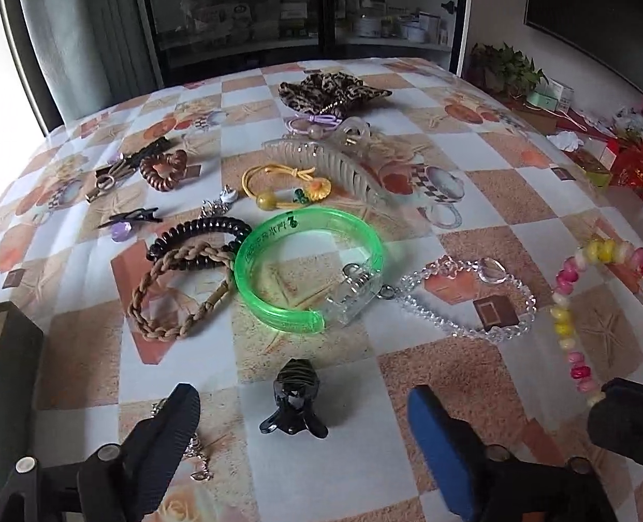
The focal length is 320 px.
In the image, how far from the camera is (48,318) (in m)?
0.153

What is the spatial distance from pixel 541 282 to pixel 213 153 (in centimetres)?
27.7

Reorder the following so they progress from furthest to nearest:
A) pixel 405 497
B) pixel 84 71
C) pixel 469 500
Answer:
pixel 84 71
pixel 405 497
pixel 469 500

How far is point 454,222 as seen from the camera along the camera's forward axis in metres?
0.202

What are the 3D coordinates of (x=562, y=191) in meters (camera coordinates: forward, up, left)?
(0.230, 0.073, -0.223)

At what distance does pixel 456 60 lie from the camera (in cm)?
87.9

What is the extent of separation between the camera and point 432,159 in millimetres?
255

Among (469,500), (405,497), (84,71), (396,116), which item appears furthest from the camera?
(84,71)

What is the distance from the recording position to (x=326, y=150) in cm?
20.7

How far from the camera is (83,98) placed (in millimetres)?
408

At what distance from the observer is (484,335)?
0.483 feet

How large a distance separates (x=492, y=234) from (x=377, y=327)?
0.113 meters

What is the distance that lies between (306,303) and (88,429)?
133mm

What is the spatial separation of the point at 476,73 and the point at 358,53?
680 mm

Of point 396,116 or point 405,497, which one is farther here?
point 396,116

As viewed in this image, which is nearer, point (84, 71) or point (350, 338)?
point (350, 338)

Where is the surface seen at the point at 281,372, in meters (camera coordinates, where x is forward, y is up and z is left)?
(0.123, -0.045, 0.016)

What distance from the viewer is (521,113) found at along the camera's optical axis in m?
1.064

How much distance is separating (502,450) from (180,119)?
0.411m

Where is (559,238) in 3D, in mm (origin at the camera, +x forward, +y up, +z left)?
(195, 24, -182)

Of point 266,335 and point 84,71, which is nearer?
point 266,335

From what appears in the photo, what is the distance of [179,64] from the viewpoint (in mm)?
723

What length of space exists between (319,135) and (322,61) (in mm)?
333
